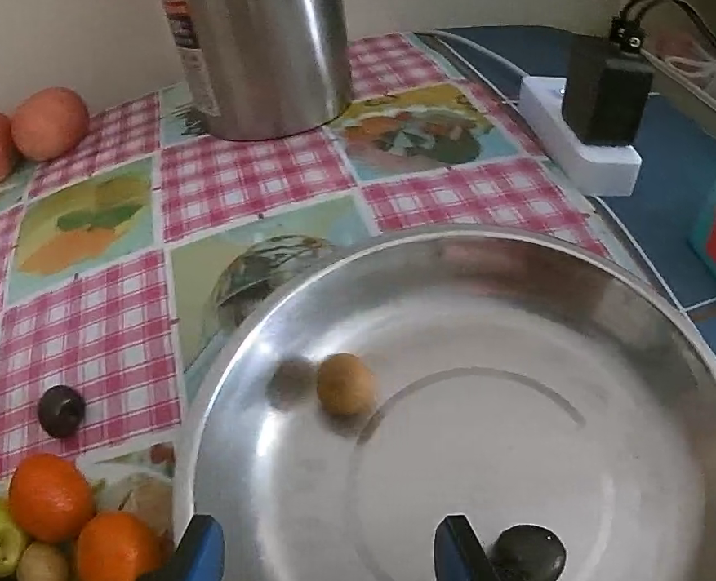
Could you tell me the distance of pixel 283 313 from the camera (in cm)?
21.4

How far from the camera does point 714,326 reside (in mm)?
235

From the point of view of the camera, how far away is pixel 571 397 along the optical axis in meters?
0.211

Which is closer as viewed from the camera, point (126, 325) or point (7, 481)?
point (7, 481)

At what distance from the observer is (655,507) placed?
6.84 inches

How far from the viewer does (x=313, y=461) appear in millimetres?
198

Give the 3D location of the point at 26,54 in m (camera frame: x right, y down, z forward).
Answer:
(-0.307, -0.253, 0.372)

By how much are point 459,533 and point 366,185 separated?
24.2 centimetres

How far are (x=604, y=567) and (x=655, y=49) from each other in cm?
56.6

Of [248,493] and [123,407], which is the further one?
[123,407]

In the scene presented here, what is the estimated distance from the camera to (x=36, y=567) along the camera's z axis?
15.2 cm

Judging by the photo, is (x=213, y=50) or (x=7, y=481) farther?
(x=213, y=50)

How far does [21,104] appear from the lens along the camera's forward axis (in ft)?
1.210

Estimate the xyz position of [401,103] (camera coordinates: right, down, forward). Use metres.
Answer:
(0.035, -0.152, 0.382)

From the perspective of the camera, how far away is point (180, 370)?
234 mm

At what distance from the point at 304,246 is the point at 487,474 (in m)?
0.158

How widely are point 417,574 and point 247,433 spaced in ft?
0.292

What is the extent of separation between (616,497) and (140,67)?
51.5 centimetres

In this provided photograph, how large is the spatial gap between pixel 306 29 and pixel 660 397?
0.305m

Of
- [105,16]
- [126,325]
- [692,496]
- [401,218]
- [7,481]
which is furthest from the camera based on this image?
[105,16]

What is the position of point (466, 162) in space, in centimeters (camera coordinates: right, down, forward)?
(7.2, -8.7, 32.3)

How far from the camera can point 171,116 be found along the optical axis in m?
0.411

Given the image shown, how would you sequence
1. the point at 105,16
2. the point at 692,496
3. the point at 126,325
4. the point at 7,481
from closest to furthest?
the point at 692,496
the point at 7,481
the point at 126,325
the point at 105,16
